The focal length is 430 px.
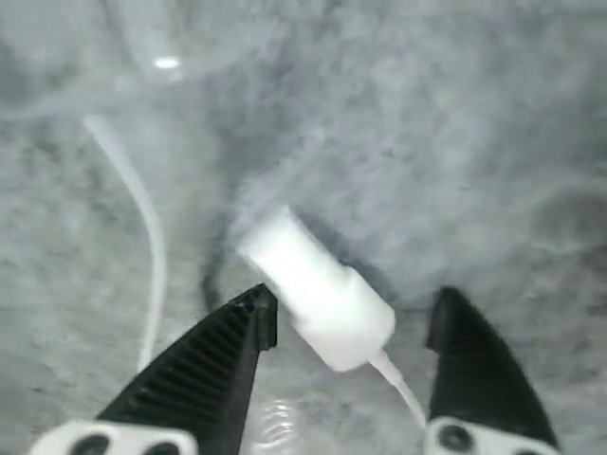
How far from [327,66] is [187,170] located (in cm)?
4.4

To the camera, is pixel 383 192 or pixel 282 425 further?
pixel 282 425

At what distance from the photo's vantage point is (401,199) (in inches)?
4.17

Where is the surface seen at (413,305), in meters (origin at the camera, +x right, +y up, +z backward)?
(0.029, -0.022, -0.123)

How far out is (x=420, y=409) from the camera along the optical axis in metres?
0.142

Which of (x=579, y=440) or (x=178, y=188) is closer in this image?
(x=178, y=188)

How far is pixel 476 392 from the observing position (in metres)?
0.088

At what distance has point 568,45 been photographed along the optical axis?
8.5cm

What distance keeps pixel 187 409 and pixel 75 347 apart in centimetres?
8.6

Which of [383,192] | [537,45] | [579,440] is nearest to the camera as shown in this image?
[537,45]

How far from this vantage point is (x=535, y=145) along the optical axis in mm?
96

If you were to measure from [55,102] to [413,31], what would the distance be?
85 millimetres

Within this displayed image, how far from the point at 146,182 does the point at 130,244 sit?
0.022 m

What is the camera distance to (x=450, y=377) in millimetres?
92

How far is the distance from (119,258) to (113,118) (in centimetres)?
4.3

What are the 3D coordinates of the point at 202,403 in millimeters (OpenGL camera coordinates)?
(-23, -36, -88)

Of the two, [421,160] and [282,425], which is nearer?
[421,160]

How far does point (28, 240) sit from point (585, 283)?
6.18 inches

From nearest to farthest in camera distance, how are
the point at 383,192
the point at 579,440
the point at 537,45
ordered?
the point at 537,45, the point at 383,192, the point at 579,440

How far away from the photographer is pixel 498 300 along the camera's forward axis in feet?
0.389

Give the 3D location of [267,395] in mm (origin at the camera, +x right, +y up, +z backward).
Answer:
(-15, -58, -149)

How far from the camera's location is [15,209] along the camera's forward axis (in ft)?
0.404

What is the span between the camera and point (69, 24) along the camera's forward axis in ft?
0.311
